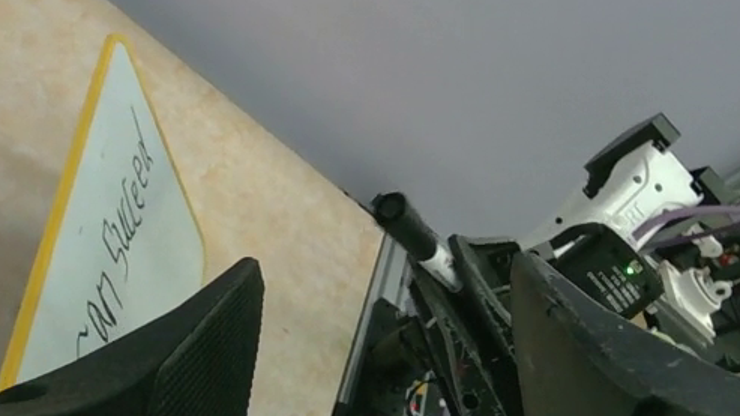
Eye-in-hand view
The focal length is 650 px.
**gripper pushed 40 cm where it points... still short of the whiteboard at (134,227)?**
No.

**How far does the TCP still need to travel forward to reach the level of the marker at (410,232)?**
Approximately 4.0 cm.

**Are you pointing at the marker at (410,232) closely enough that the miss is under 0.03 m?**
No.

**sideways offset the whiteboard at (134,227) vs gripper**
18.3 cm to the left.

